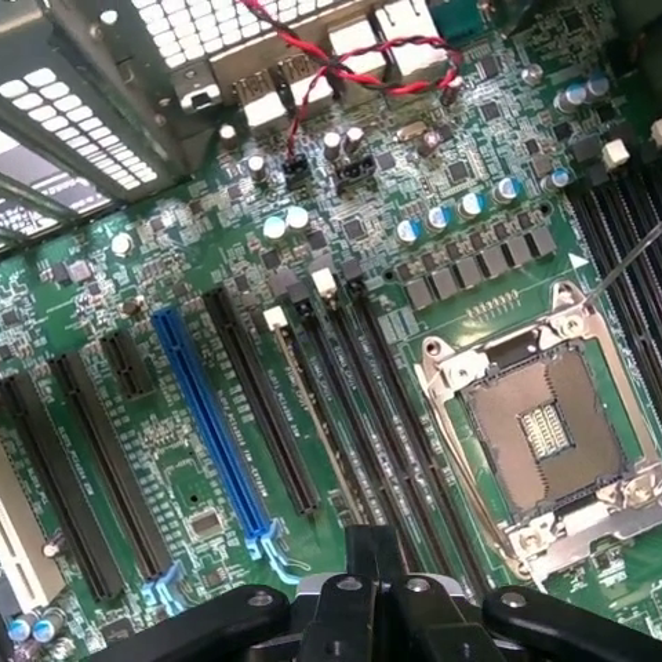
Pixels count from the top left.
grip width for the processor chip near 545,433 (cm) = 4.9
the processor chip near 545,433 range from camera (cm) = 21.4
